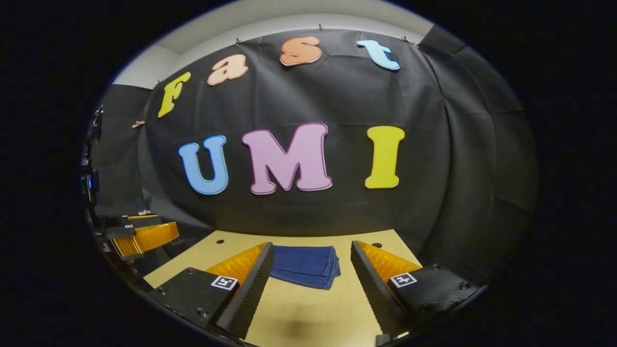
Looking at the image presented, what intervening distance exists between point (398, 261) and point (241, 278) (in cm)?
11.6

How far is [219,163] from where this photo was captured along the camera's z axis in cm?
64.5

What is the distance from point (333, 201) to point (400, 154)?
15.58 inches

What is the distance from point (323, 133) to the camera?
24.08 inches

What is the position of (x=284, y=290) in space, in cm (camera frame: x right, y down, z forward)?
(-9.0, 45.8, 39.9)

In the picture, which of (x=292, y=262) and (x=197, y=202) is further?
(x=197, y=202)

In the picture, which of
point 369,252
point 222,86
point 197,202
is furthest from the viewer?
point 197,202

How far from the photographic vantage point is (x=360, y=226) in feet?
2.378

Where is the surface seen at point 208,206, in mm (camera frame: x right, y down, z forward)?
(-578, 194, 736)

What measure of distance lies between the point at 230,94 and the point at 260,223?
76.1cm

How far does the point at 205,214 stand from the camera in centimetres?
75.5

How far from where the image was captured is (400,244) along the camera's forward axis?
23.05 inches

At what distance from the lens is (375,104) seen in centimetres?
55.8

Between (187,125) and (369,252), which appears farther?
(187,125)

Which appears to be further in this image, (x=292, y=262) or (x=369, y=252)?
(x=292, y=262)

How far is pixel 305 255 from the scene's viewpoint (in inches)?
23.48

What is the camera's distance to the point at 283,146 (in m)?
0.630

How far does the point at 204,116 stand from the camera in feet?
1.893

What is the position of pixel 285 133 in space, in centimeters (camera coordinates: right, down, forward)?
(-9.9, -20.9, 61.6)

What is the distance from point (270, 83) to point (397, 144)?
2.120 feet

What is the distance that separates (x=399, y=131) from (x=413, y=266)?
669mm

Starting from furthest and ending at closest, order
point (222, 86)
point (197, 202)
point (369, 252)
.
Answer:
1. point (197, 202)
2. point (222, 86)
3. point (369, 252)

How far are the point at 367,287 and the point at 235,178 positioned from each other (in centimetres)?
72.1
